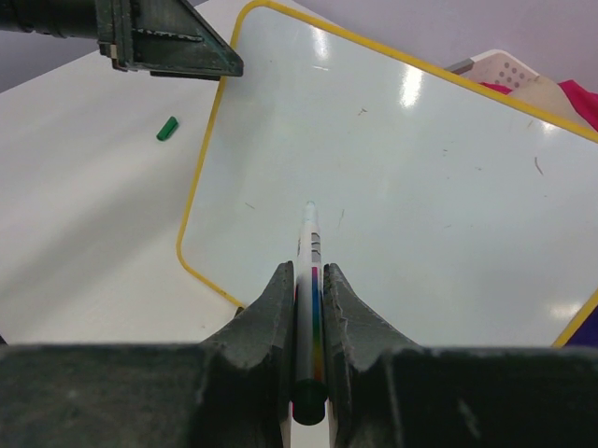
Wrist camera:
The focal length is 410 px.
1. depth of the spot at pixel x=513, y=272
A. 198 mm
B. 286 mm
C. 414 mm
B
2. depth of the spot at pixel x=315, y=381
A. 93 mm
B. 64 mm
A
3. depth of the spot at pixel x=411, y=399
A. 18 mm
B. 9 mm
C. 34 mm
C
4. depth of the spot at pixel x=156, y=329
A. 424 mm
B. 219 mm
A
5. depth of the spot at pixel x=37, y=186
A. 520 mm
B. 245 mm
A
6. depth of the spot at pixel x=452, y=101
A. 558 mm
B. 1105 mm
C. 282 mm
C
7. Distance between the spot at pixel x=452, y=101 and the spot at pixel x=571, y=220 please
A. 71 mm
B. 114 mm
B
